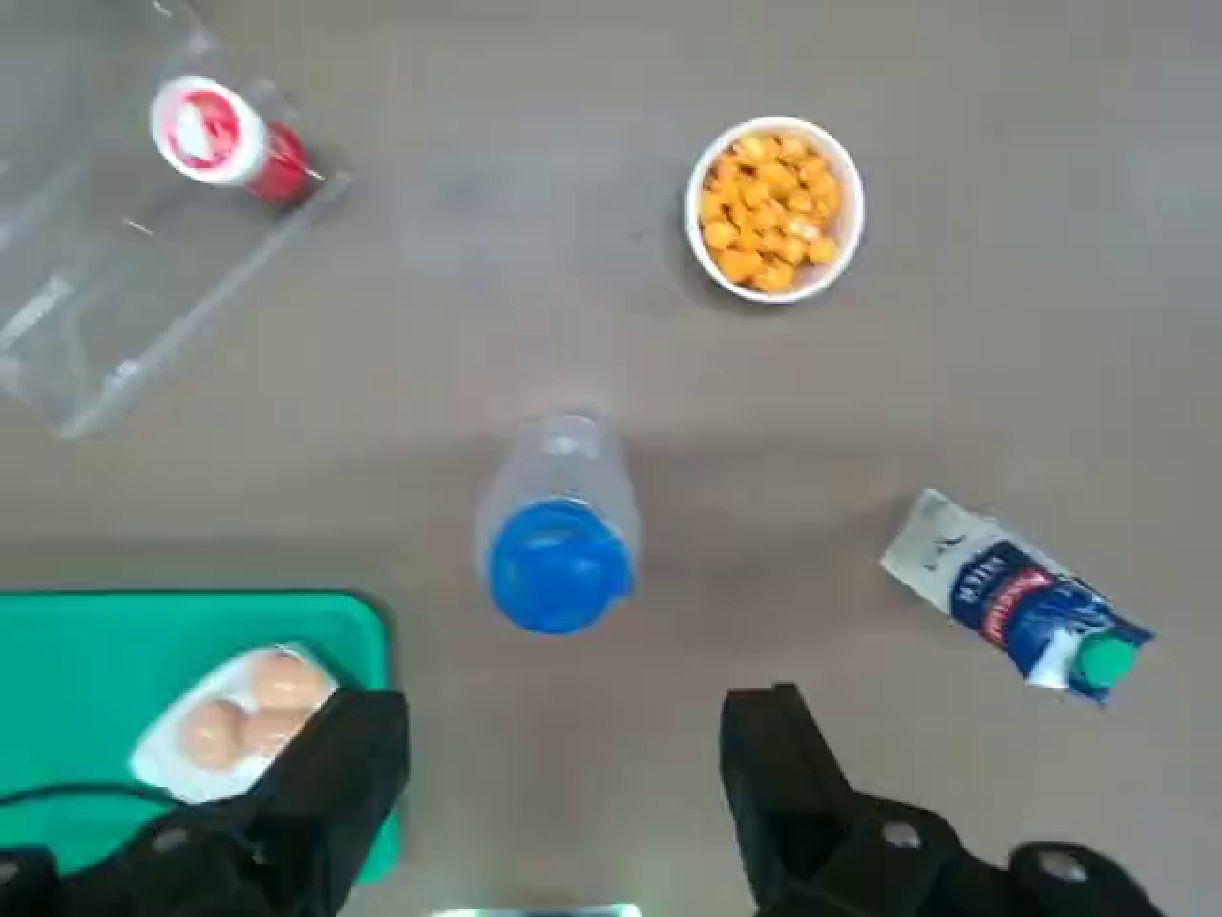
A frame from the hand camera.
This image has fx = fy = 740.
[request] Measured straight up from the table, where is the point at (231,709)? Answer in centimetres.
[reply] Its height is 3.4 cm.
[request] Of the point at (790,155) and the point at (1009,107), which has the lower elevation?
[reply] The point at (1009,107) is lower.
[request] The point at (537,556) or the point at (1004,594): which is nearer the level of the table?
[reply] It's the point at (1004,594).
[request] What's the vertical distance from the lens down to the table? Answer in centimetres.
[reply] The camera is at 56.7 cm.
